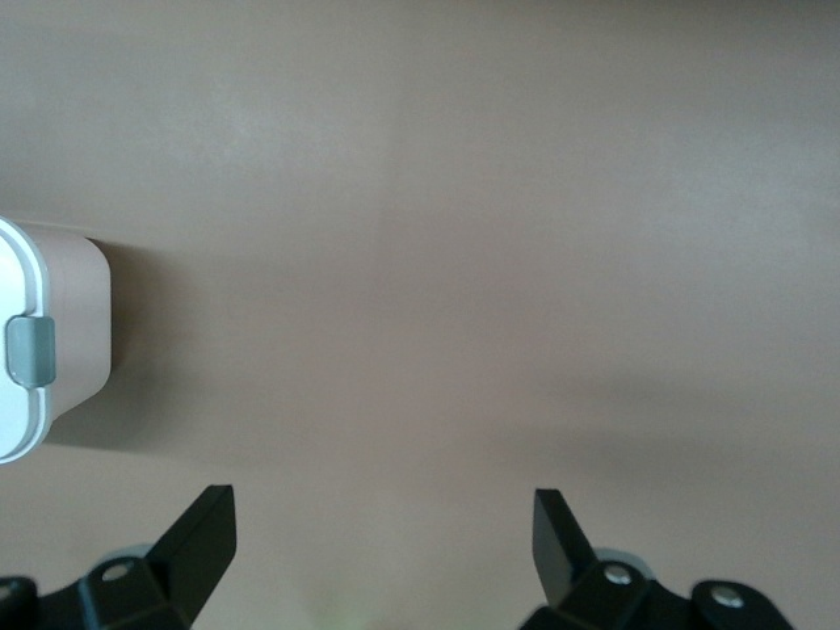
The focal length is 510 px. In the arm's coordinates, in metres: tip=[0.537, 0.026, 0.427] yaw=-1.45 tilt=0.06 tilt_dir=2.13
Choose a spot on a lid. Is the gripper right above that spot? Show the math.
Lid: at (28, 327)
Where the gripper would land: (428, 317)
Gap right in the image ≈ -0.348 m
Gap up in the image ≈ 0.016 m
Image right, in the arm's axes = (cos(yaw), sin(yaw)) = (cos(-1.45), sin(-1.45)) = (0.121, -0.993)
Image up, in the arm's axes = (-sin(yaw), cos(yaw)) = (0.993, 0.121)
Move = gap right · image right + gap up · image up = -0.348 · (0.121, -0.993) + 0.016 · (0.993, 0.121) = (-0.026, 0.347) m
Target = tip + move = (0.537, 0.026) + (-0.026, 0.347) = (0.511, 0.373) m
Distance to move = √((-0.026)² + 0.347²) = 0.348 m
Lined up (within 0.02 m)? 0.348 ≥ 0.02, so no
